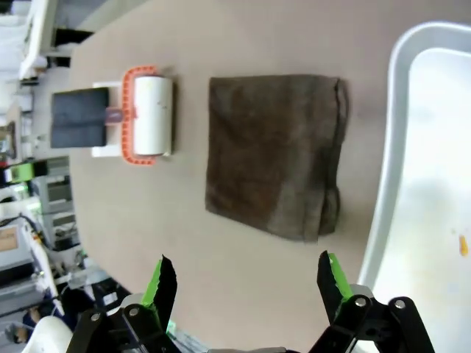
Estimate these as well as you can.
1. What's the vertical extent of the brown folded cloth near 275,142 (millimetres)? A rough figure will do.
Around 22 mm.
